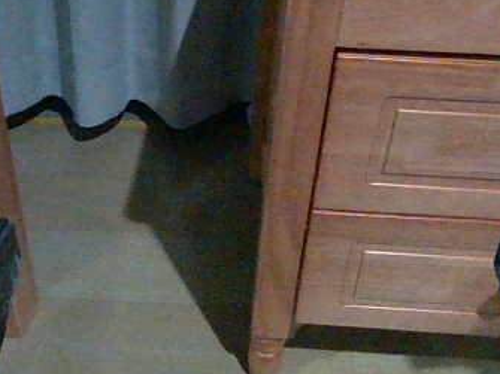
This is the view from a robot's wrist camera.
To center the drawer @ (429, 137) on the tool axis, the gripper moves 0.164 m to the right and 0.167 m down.
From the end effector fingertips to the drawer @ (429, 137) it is 0.385 m.
